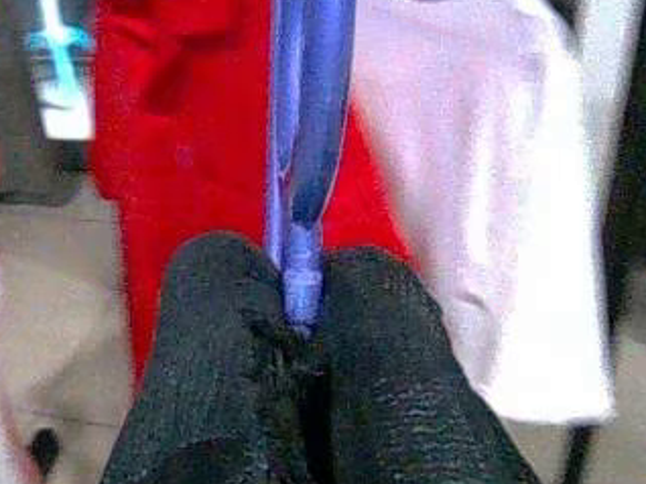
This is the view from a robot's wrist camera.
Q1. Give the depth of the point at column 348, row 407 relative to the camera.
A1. 7.0cm.

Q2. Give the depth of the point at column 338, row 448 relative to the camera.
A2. 6.8cm.

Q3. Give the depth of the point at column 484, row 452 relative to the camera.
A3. 6.6cm.

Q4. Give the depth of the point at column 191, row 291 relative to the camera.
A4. 8.1cm.

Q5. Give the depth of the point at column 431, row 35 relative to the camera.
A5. 50.6cm.

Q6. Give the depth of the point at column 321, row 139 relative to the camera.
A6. 8.5cm.

